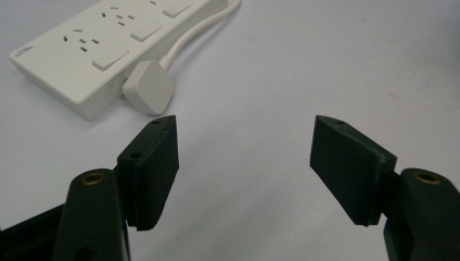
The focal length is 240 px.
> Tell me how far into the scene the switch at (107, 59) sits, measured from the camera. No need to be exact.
The switch at (107, 59) is at a depth of 20 cm.
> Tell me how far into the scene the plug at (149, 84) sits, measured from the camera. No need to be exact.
The plug at (149, 84) is at a depth of 18 cm.
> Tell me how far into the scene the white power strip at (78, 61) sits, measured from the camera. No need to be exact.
The white power strip at (78, 61) is at a depth of 19 cm.
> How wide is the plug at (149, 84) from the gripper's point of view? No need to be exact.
From the image, the width of the plug at (149, 84) is estimated at 4 cm.
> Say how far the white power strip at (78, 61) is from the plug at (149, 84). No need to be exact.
The distance from the white power strip at (78, 61) to the plug at (149, 84) is 7 cm.
